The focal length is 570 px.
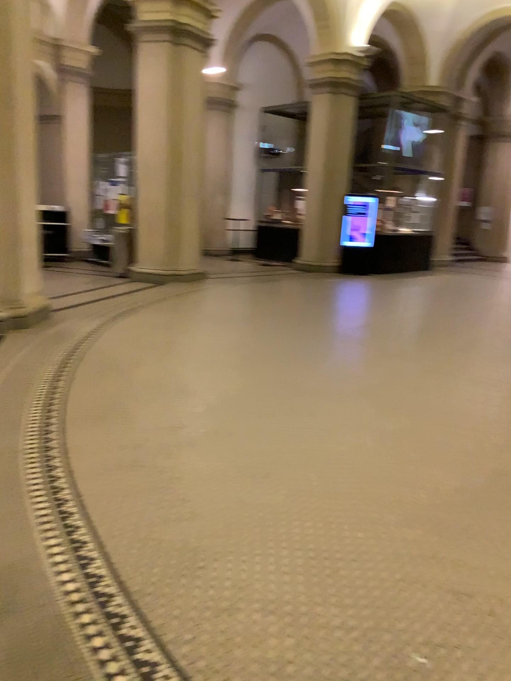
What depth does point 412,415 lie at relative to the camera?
400 centimetres

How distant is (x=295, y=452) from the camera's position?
330 cm

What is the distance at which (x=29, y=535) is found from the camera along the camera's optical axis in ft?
7.73

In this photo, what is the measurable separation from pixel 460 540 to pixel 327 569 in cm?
66

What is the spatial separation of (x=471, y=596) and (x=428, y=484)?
2.92 feet

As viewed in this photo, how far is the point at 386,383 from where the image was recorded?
4.69 metres

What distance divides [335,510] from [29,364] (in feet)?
9.74

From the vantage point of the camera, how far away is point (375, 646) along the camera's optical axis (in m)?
1.85

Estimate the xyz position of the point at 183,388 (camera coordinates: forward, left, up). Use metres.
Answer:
(4.28, 0.54, -0.42)

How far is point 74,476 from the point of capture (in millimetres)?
2832

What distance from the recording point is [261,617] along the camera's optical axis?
6.40 ft

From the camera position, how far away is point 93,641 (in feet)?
5.89

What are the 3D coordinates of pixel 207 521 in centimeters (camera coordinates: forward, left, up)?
(253, 21, -84)

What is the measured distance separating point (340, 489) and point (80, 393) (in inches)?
80.7

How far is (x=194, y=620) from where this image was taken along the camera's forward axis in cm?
192

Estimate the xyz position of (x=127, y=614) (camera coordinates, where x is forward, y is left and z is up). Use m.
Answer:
(1.92, 0.43, -0.96)

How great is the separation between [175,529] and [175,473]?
526mm

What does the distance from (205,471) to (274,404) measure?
116cm
